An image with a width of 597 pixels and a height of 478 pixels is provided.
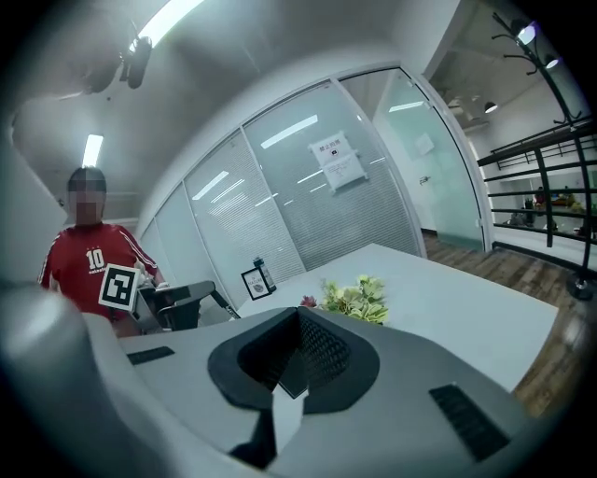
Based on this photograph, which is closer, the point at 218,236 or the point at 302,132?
the point at 302,132

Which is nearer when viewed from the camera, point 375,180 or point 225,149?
point 375,180

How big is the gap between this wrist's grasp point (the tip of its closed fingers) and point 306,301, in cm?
38.9

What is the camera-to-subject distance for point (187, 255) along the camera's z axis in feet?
5.811

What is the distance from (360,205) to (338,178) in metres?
0.306

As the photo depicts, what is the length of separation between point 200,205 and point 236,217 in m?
0.633

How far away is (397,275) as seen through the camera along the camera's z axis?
450mm

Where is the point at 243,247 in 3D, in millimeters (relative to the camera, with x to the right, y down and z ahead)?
(-597, 99, 1480)

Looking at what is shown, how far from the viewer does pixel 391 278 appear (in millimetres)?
458

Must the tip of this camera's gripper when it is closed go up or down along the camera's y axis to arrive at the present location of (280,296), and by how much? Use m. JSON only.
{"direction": "down", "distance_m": 0.288}

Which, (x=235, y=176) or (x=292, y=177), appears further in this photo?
(x=235, y=176)

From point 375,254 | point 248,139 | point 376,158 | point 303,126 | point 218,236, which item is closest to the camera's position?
point 375,254

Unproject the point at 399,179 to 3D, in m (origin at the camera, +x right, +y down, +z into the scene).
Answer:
(0.874, -0.511, 1.012)

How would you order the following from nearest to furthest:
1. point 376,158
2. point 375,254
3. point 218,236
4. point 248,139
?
point 375,254 < point 376,158 < point 248,139 < point 218,236

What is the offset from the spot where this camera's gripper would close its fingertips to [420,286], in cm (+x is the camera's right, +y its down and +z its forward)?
(37.3, 9.0, 22.8)

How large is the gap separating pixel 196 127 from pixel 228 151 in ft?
2.966

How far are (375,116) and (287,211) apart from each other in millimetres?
2139

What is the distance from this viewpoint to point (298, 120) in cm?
115.0

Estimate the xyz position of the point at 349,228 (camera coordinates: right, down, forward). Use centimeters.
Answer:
(44.7, -9.3, 119.7)

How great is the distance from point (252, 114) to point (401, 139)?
1914mm

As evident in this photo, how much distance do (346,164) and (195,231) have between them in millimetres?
1976

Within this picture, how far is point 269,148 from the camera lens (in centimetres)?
125.9

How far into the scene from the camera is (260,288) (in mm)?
898

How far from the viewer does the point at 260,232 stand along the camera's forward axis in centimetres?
140.4

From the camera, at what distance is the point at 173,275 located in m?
1.972

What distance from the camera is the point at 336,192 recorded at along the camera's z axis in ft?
3.867

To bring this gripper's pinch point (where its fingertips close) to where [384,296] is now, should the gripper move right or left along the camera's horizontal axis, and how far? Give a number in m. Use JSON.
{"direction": "right", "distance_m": 0.283}
